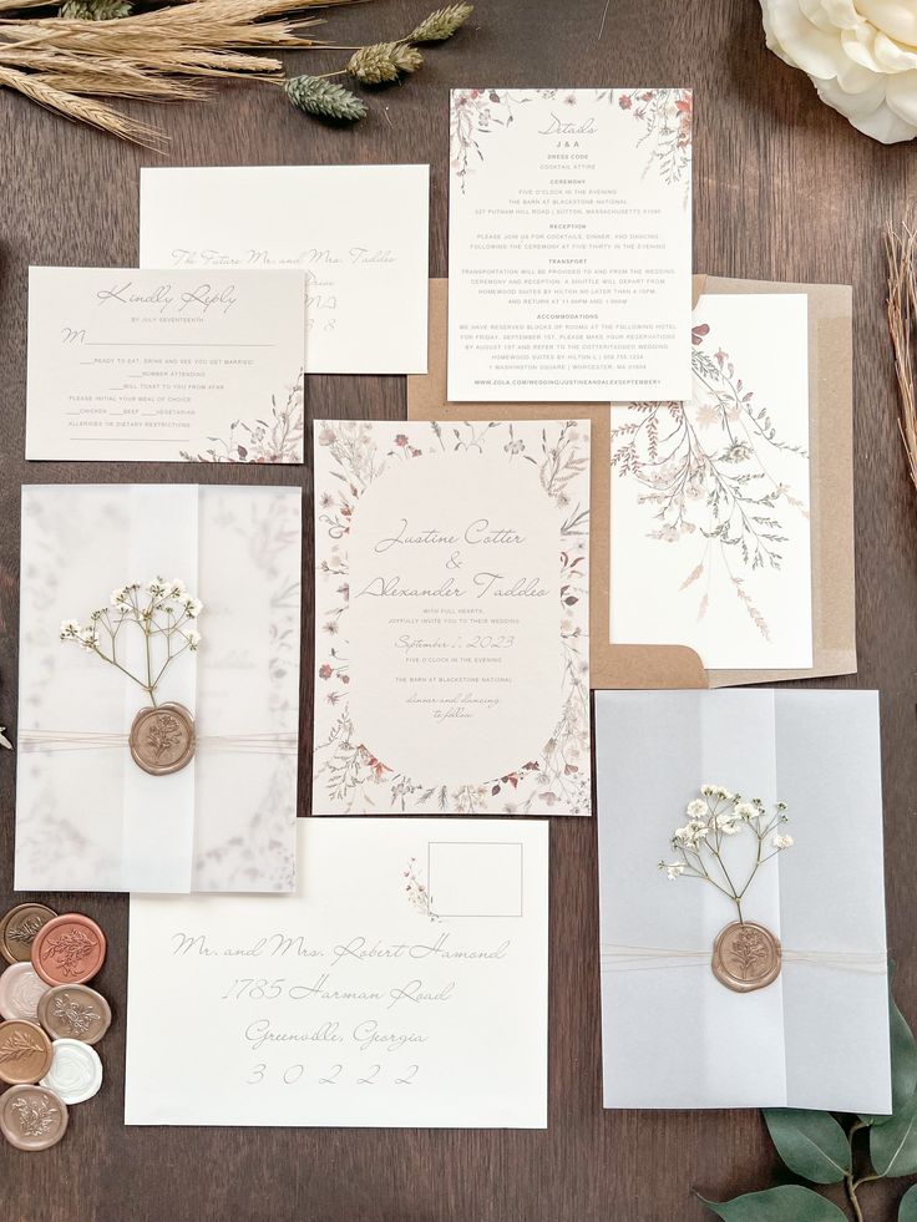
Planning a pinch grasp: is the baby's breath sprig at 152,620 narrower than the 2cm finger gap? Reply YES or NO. NO
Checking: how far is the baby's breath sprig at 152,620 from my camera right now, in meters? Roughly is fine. about 0.52m
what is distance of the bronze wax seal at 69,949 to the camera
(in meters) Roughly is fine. about 0.52m
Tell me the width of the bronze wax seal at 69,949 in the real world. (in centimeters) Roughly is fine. about 3cm
